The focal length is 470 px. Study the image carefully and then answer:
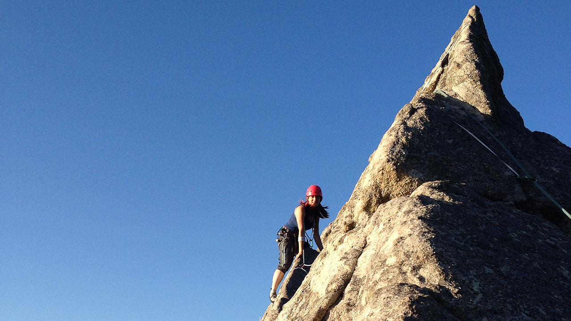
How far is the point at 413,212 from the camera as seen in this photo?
673cm

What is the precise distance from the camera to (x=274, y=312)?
33.9 feet

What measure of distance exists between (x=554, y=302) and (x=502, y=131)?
4955 millimetres

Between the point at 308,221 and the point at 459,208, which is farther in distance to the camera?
the point at 308,221

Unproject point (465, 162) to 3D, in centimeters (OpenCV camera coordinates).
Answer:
(331, 5, 870)

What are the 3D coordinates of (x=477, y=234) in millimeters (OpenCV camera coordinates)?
(2648, 1024, 6543)

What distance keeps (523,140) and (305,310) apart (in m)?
6.11

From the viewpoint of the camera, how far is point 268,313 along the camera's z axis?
10.9 meters

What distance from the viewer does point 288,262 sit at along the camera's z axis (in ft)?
35.7

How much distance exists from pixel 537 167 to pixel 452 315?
202 inches

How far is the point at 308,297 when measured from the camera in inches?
301

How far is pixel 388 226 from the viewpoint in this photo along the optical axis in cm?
713

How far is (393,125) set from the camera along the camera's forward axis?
30.6 ft

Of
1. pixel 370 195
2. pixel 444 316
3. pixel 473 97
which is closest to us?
pixel 444 316

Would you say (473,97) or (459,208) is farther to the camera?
(473,97)

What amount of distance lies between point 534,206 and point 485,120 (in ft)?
7.80

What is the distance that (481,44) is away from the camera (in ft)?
40.3

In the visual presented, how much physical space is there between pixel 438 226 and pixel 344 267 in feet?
5.39

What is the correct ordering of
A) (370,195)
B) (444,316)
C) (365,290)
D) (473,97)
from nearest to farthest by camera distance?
(444,316) < (365,290) < (370,195) < (473,97)

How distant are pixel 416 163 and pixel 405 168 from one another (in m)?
0.24

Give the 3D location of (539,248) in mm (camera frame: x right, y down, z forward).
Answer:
(3650, 1266, 6816)

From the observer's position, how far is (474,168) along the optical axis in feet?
28.3
